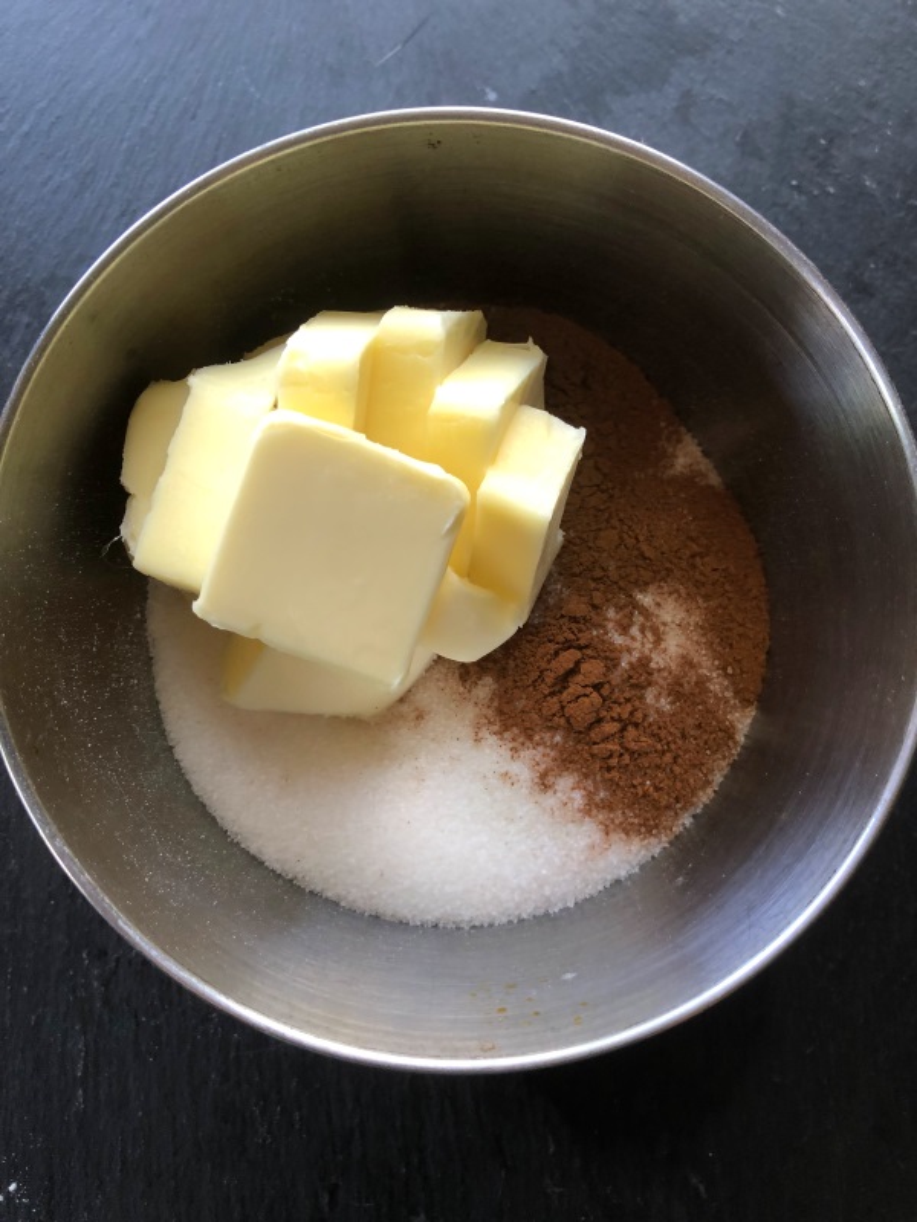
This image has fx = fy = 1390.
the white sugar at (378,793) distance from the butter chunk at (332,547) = 2.3 inches
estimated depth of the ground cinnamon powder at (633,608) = 11.9 inches
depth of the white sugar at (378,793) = 11.7 inches
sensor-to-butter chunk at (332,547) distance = 10.7 inches
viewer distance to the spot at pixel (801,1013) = 11.9 inches
